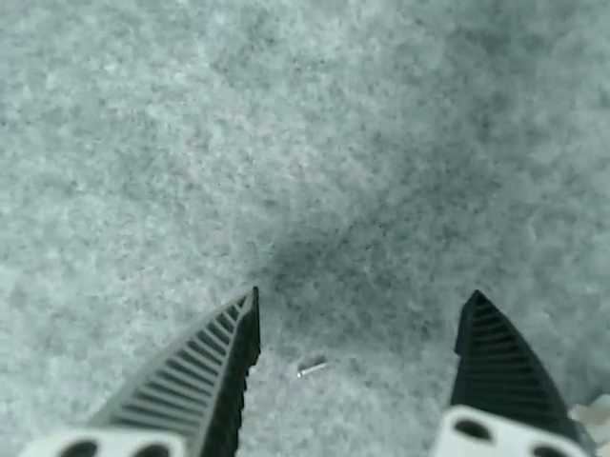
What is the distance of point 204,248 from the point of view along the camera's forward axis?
124mm

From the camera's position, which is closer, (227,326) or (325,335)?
(227,326)

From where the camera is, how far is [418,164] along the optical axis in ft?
0.402

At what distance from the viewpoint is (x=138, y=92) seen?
11.4 centimetres

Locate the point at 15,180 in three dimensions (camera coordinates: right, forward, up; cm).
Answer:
(-7.8, 11.6, 1.3)

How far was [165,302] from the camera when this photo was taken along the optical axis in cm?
12.6

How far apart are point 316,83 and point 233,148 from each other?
0.094 ft

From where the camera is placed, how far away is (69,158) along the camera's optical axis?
0.116 m

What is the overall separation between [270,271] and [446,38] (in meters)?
0.081

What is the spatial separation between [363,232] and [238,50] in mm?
60

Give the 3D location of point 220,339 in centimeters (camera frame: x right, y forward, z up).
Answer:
(-2.0, 10.3, -2.7)

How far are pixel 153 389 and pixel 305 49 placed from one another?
0.090m

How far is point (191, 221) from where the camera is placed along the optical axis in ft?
0.401

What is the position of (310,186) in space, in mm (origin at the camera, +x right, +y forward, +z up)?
(2, 122, 12)

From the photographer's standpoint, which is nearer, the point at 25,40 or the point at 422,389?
the point at 25,40

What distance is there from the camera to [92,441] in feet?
0.224

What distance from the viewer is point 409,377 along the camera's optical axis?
13.7 centimetres

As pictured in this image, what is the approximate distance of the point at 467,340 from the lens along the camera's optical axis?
100 millimetres

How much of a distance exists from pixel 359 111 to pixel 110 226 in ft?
0.251

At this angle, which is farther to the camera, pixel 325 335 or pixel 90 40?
pixel 325 335

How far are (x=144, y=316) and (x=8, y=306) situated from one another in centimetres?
3.8
